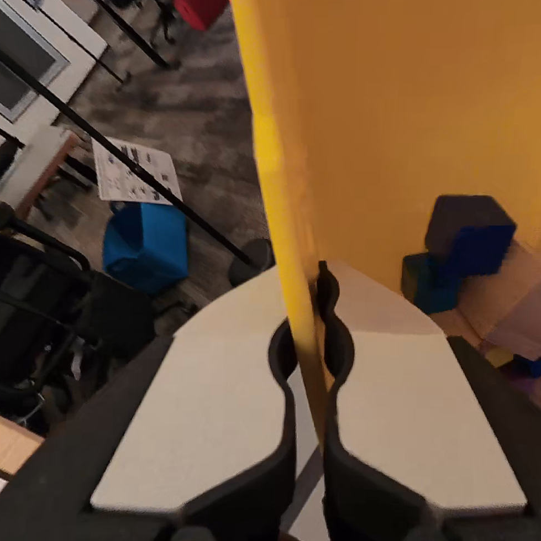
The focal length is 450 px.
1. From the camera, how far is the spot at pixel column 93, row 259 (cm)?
About 311 centimeters.
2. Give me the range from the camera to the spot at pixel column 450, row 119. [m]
It's 0.16 meters away.
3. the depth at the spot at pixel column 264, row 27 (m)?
The depth is 0.08 meters.
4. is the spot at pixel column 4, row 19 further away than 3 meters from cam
No.
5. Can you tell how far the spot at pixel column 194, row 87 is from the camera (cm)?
Somewhere near 347 centimeters.
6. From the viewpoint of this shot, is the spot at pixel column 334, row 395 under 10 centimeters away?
Yes.
